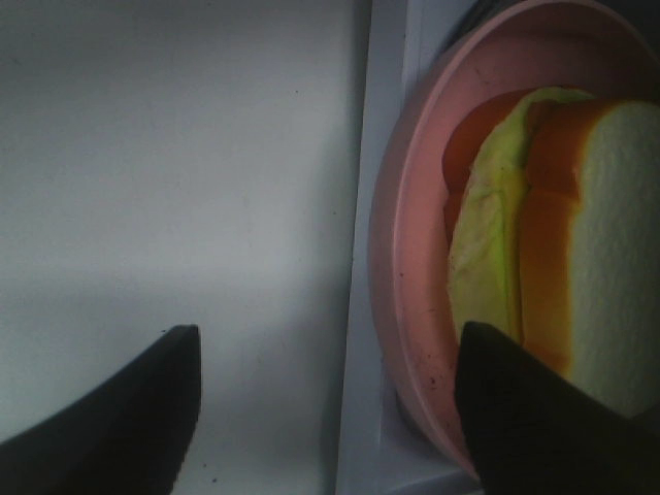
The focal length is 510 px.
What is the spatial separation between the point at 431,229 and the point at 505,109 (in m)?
0.063

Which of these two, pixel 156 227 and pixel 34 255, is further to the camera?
pixel 156 227

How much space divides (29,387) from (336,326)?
136 millimetres

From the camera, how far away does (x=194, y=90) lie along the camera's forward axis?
226 millimetres

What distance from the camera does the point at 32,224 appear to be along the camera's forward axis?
0.197m

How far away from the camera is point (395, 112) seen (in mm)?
227

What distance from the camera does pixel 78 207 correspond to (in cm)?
20.5

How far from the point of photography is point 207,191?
0.754ft

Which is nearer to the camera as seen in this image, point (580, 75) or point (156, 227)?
point (156, 227)

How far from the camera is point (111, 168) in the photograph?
21.0cm

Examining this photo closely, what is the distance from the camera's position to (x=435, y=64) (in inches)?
8.75

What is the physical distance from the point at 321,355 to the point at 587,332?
0.122 m

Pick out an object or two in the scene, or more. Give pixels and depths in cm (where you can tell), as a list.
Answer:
- round pink plate (408,258)
- sandwich (535,227): 21.2 cm

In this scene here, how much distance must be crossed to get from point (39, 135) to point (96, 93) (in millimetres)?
27

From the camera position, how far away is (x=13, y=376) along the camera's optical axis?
0.640ft

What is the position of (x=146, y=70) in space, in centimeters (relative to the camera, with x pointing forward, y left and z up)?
(21.6, 7.6, 6.5)

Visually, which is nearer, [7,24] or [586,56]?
[7,24]

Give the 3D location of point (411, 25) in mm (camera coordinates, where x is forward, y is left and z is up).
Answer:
(225, -35, 88)
